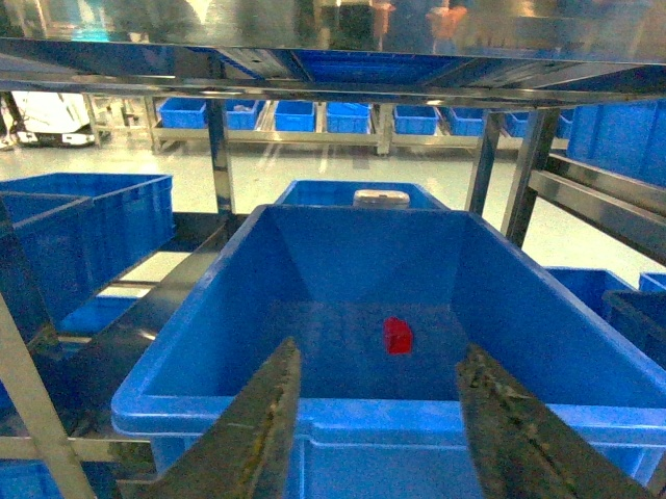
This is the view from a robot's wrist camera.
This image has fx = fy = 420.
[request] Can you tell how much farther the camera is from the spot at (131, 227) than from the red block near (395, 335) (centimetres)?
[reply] 31.0 centimeters.
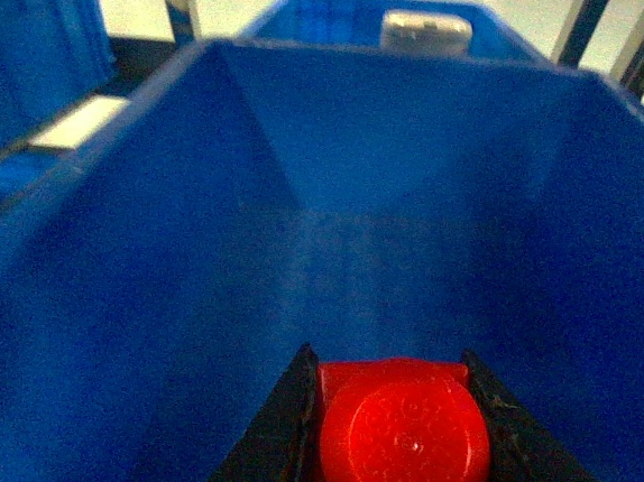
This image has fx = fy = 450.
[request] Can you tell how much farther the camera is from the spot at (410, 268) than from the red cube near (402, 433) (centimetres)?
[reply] 36.6 centimeters.
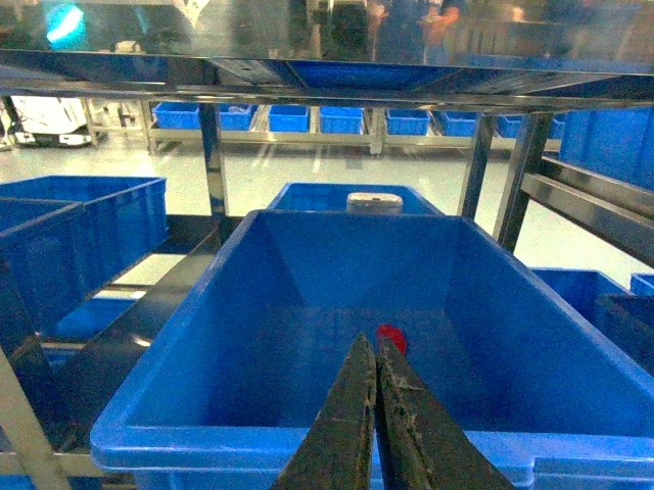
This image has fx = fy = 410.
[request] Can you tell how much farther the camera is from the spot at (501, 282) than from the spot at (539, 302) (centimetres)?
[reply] 9.2 centimeters.
